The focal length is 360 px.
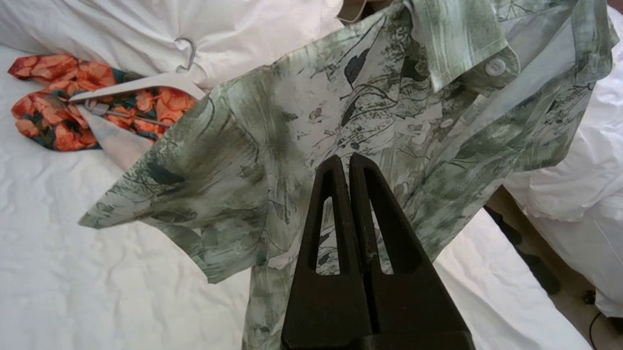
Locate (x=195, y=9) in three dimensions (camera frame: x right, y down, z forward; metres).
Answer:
(-0.289, -0.409, 0.885)

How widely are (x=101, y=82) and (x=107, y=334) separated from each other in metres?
0.613

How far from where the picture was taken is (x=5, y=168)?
29.73 inches

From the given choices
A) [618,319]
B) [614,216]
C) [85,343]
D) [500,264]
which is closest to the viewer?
[85,343]

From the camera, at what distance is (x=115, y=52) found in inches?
35.55

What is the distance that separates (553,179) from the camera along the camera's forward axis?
3.521 feet

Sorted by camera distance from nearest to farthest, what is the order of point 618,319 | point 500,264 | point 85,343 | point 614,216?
point 85,343
point 500,264
point 614,216
point 618,319

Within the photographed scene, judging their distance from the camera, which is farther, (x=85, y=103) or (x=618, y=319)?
(x=618, y=319)

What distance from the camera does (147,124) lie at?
34.29 inches

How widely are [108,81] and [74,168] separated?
0.246m

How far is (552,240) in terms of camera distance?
3.954ft

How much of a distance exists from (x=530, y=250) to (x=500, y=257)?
0.903 meters

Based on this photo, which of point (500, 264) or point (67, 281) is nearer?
point (67, 281)

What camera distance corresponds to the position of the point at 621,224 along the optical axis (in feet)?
3.245

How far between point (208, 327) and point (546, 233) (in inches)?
45.46

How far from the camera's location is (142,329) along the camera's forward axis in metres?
0.612

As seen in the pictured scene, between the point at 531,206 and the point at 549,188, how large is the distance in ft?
0.324

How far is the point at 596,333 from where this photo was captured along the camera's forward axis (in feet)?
4.559

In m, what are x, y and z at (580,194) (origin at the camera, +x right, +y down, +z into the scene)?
(0.802, 0.059, 1.044)

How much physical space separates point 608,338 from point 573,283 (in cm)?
22.5

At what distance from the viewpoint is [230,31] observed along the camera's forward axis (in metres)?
0.927

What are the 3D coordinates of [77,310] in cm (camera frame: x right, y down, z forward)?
(-41.1, 23.8, 61.3)
